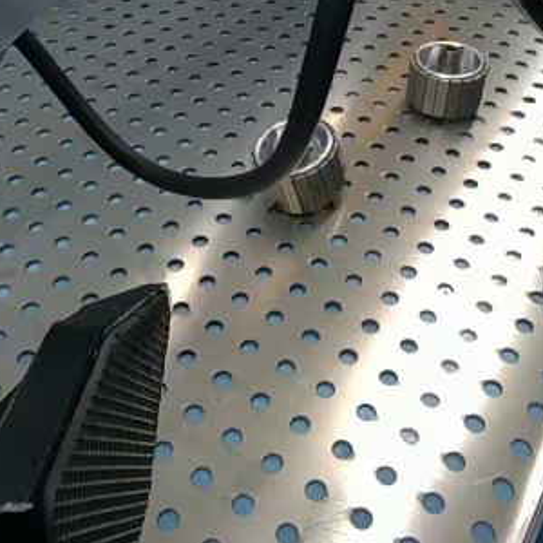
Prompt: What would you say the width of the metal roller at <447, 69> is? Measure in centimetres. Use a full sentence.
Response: A grasp on the metal roller at <447, 69> requires a jaw opening of about 3.5 cm.

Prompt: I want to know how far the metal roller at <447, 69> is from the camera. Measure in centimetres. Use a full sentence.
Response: The range from the camera to the metal roller at <447, 69> is 34.5 cm.

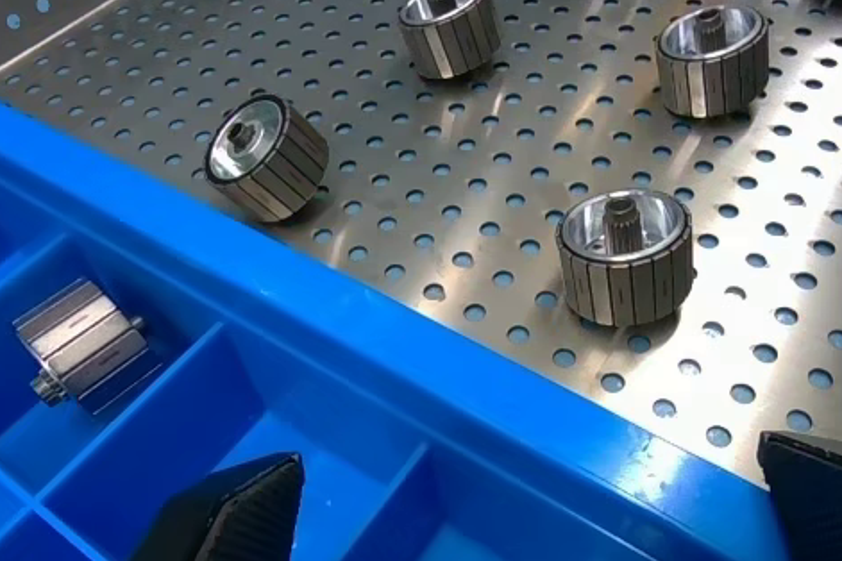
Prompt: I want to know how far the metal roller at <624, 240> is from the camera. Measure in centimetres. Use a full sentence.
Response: The range from the camera to the metal roller at <624, 240> is 19.9 cm.

